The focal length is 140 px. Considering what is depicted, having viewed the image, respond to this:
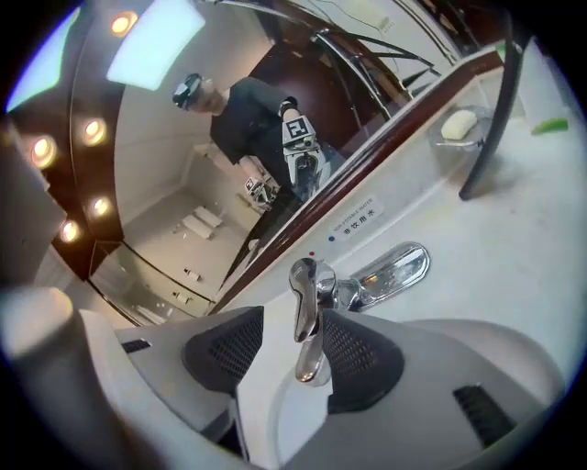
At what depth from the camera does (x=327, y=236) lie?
0.813 ft

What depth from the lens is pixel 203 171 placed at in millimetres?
1433

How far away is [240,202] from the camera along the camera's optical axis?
5.480ft

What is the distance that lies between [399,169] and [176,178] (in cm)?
217.5

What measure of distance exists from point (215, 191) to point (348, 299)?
1935mm

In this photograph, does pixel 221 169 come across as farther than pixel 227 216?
No

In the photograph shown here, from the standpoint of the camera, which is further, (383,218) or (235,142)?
(235,142)

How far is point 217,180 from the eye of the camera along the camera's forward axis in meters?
1.51

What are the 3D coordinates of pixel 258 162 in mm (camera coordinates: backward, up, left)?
(-760, 479, 238)

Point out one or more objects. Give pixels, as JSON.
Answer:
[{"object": "faucet lever", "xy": [305, 292]}]

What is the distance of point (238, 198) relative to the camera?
5.394 feet

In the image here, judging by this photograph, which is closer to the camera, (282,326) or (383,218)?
(383,218)

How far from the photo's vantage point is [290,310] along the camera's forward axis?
0.32 metres

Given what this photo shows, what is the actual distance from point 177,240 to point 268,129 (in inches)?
52.29

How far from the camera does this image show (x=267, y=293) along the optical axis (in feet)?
1.28

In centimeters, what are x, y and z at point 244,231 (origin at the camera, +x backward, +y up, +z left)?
(-183.8, 11.3, 73.1)

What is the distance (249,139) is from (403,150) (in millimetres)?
810

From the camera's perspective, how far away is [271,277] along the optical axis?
338 mm
